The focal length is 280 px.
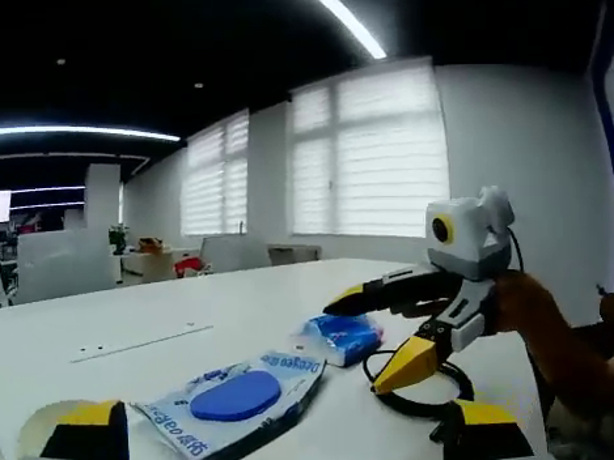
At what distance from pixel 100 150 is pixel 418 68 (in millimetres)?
5116

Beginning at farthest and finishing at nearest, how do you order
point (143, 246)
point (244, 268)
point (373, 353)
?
1. point (143, 246)
2. point (244, 268)
3. point (373, 353)

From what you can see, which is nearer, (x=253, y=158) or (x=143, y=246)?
(x=143, y=246)

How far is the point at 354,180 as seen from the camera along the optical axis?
2.53 m

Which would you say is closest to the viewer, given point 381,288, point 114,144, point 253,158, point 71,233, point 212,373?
point 381,288

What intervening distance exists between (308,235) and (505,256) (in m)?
2.61

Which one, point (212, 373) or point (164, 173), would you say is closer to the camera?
point (212, 373)

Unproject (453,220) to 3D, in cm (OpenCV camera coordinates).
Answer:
(12.1, -1.2, 20.8)

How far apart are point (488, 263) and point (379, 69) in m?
2.76

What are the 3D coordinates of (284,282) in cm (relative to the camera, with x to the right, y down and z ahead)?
(-8.0, 19.0, 98.3)

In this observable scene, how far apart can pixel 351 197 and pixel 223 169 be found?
2.00 meters

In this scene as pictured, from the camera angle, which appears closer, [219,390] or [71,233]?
[219,390]

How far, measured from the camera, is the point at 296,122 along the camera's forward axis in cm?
293.5

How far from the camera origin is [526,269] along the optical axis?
1603 millimetres

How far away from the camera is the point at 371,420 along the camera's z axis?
22.0 centimetres

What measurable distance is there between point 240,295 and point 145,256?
264.7 cm

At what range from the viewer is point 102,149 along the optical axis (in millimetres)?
3994

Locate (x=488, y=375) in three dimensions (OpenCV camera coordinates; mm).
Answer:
(252, 183, 279)

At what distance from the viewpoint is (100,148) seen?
3.90 metres

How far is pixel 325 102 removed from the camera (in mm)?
2716

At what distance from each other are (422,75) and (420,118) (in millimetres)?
461

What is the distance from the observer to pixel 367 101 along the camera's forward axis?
2448 millimetres

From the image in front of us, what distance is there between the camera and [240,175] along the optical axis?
3.45 m
